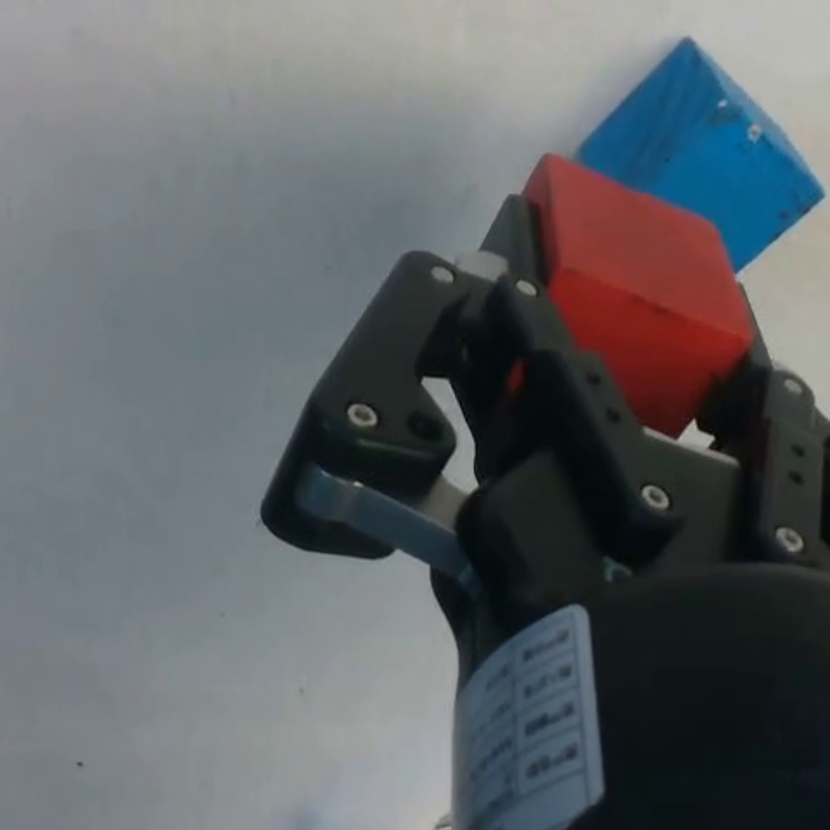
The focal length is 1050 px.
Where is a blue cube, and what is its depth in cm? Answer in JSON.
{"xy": [687, 139], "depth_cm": 30.8}
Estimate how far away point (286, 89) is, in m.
0.339
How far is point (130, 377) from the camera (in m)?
0.406
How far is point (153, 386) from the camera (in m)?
0.409
